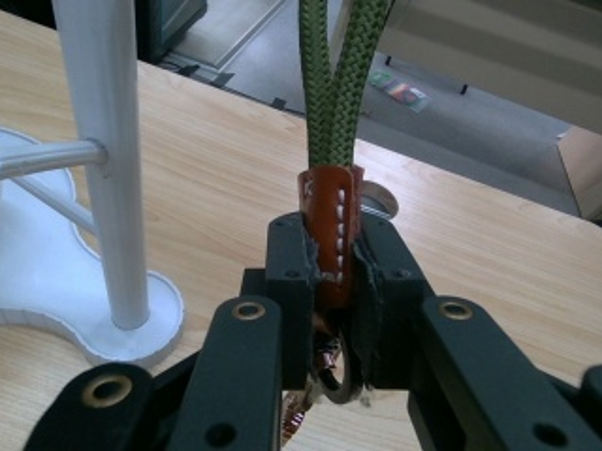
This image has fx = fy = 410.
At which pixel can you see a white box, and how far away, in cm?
Not in view
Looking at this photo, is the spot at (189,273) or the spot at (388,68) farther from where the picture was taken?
The spot at (388,68)
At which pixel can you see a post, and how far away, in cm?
(111,164), 14 centimeters
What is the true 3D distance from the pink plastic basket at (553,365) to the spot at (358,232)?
No pink plastic basket visible
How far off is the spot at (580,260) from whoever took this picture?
37 centimeters
